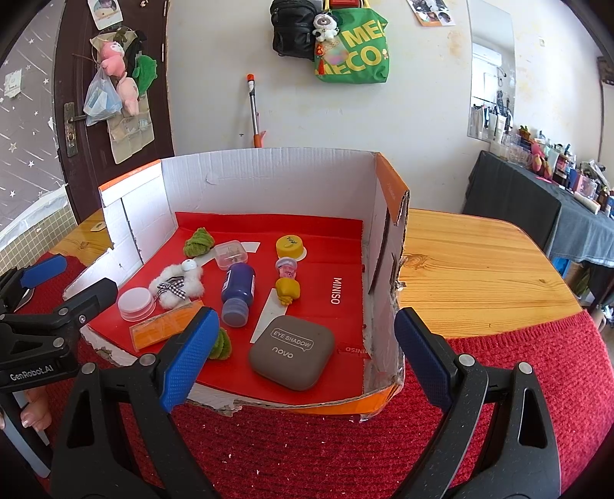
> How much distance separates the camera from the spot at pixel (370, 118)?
1.01 m from the camera.
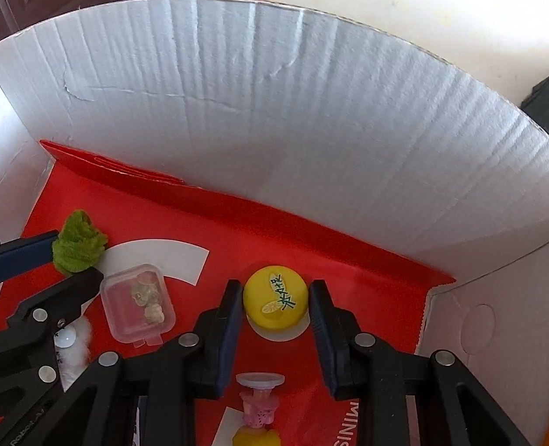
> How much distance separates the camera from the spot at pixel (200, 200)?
0.12 m from the camera.
